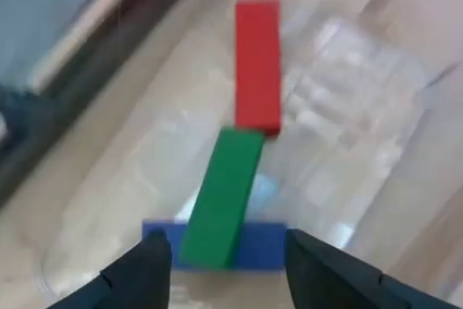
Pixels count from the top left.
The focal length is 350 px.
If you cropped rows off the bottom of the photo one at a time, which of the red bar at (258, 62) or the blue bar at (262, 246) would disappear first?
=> the blue bar
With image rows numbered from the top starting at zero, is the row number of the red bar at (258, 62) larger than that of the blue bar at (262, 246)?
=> no
